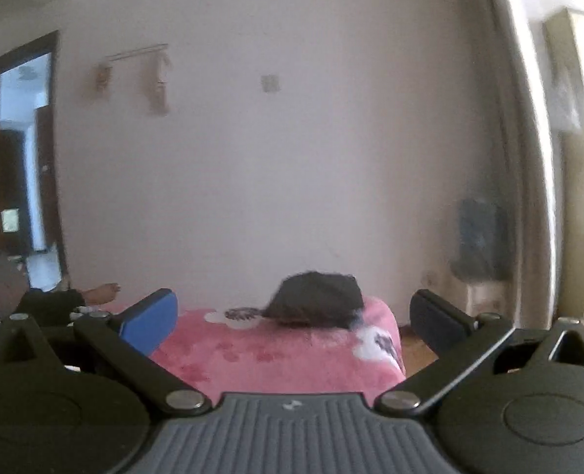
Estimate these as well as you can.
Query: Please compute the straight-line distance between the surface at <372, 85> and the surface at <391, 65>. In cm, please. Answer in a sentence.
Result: The straight-line distance between the surface at <372, 85> and the surface at <391, 65> is 15.5cm.
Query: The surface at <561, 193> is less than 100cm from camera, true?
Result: no
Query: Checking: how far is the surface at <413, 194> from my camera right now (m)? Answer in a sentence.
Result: The camera is separated from the surface at <413, 194> by 1.798m.
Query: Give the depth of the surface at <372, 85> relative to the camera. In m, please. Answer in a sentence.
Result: In this image, the depth of the surface at <372, 85> is roughly 1.723m.
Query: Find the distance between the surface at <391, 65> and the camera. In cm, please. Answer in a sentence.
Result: The surface at <391, 65> is at a depth of 169.1cm.
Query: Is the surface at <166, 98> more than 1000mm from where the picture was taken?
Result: yes
